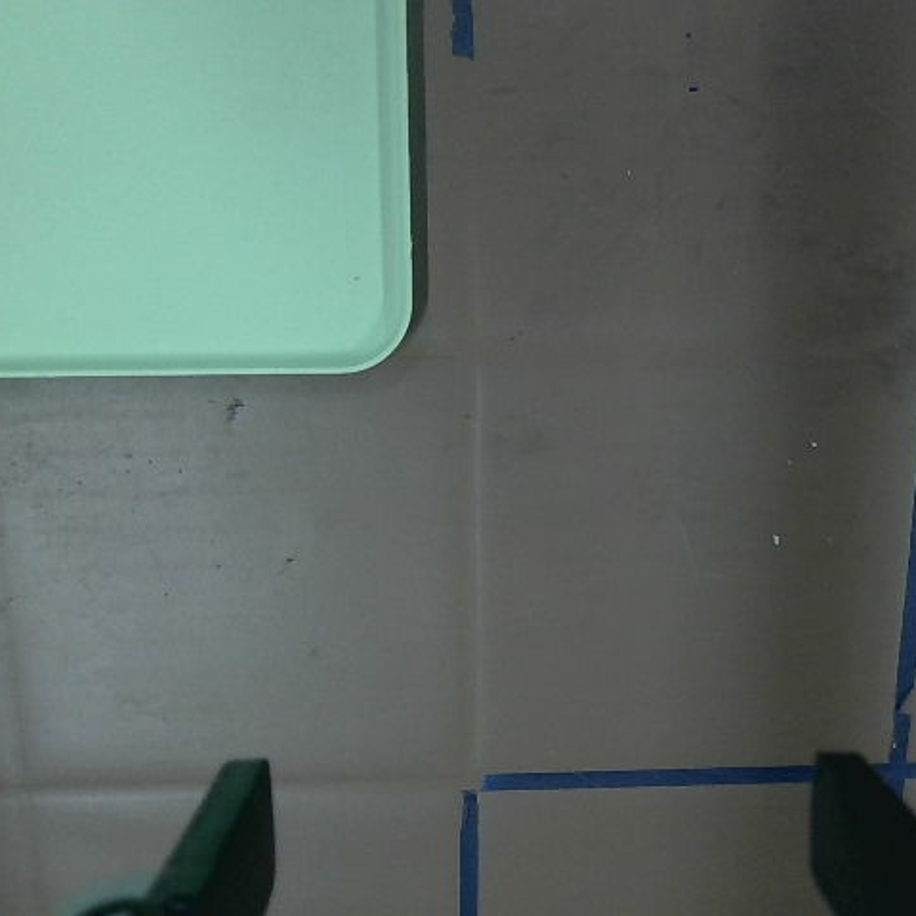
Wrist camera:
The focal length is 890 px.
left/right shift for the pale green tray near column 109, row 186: left by 18 centimeters
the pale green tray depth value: 41 centimeters
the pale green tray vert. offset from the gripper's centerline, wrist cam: up by 16 centimeters
